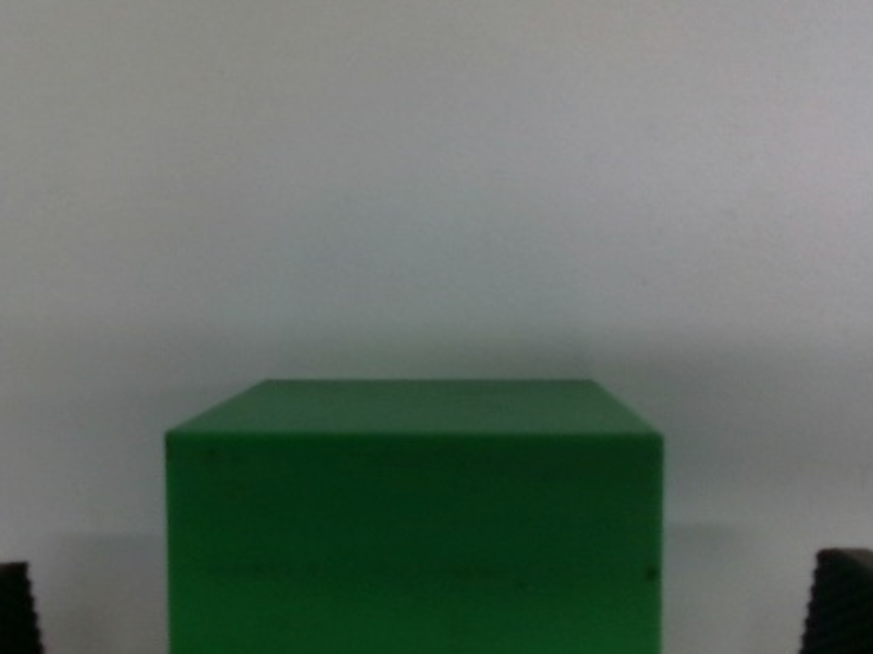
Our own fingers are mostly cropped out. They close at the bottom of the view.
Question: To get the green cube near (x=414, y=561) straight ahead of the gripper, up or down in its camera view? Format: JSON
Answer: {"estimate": "up"}

